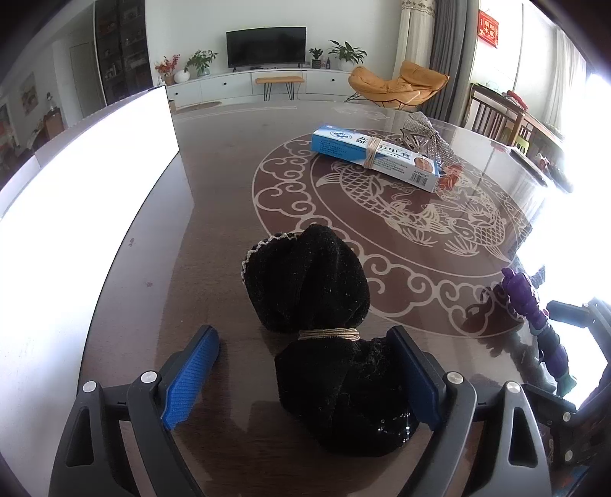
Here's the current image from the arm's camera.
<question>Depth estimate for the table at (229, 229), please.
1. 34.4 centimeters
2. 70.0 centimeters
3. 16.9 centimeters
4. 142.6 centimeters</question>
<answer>3</answer>
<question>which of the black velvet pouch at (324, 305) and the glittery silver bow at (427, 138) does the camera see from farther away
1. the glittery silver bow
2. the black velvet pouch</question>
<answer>1</answer>
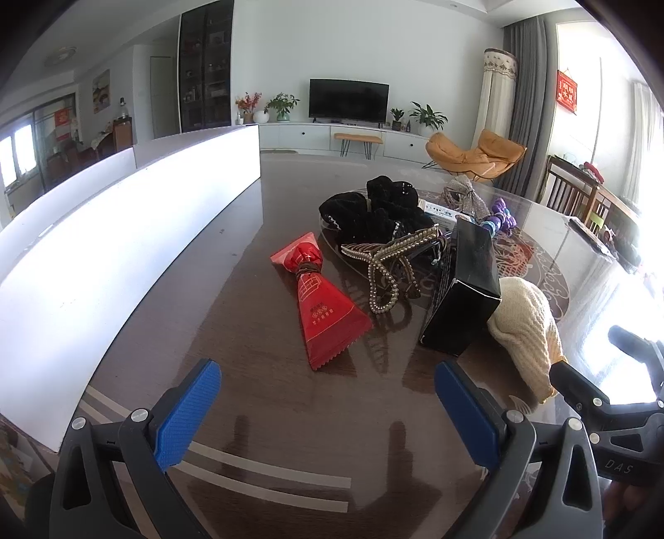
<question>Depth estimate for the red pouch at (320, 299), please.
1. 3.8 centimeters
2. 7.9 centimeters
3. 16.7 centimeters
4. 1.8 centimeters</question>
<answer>3</answer>
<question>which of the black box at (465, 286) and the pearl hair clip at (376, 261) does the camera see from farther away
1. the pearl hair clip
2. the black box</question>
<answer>1</answer>
